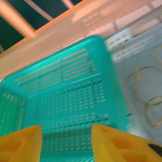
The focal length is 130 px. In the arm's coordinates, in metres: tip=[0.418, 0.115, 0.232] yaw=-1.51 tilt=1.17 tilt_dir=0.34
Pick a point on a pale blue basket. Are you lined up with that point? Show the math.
Pale blue basket: at (154, 67)
Spot straight below the gripper: (130, 158)
Gap right in the picture ≈ 0.097 m
Gap up in the picture ≈ 0.164 m
Picture right, in the arm's axes = (cos(yaw), sin(yaw)) = (cos(-1.51), sin(-1.51)) = (0.061, -0.998)
Picture up, in the arm's axes = (-sin(yaw), cos(yaw)) = (0.998, 0.061)
Move = gap right × picture right + gap up × picture up = 0.097 × (0.061, -0.998) + 0.164 × (0.998, 0.061) = (0.170, -0.087) m
Goal = tip + move = (0.418, 0.115) + (0.170, -0.087) = (0.588, 0.028) m
Length of the move = √(0.170² + (-0.087)²) = 0.191 m
Lined up (within 0.02 m)? 0.191 ≥ 0.02, so no
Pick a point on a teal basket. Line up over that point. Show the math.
Teal basket: at (63, 91)
Spot straight below the gripper: (130, 158)
Gap right in the picture ≈ -0.139 m
Gap up in the picture ≈ 0.187 m
Picture right, in the arm's axes = (cos(yaw), sin(yaw)) = (cos(-1.51), sin(-1.51)) = (0.061, -0.998)
Picture up, in the arm's axes = (-sin(yaw), cos(yaw)) = (0.998, 0.061)
Move = gap right × picture right + gap up × picture up = -0.139 × (0.061, -0.998) + 0.187 × (0.998, 0.061) = (0.178, 0.150) m
Goal = tip + move = (0.418, 0.115) + (0.178, 0.150) = (0.596, 0.265) m
Length of the move = √(0.178² + 0.150²) = 0.233 m
Lined up before moving (within 0.02 m)? 0.233 ≥ 0.02, so no
